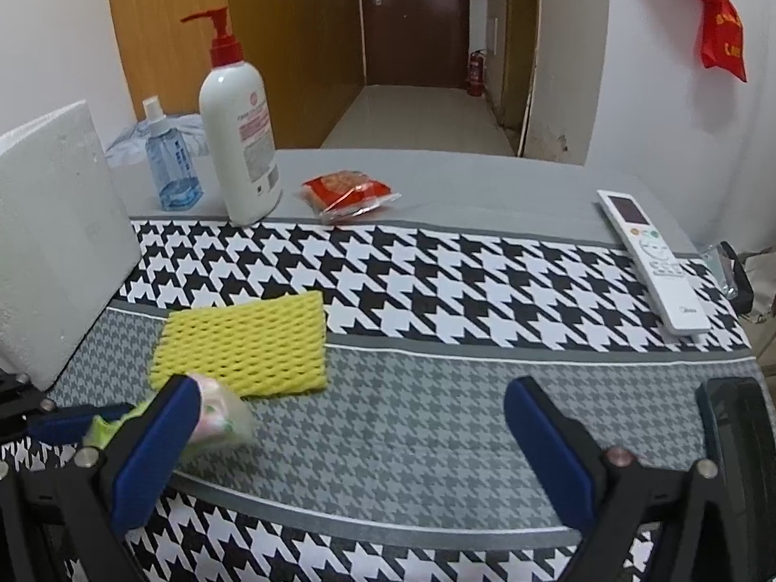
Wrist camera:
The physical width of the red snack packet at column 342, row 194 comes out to 63 millimetres.
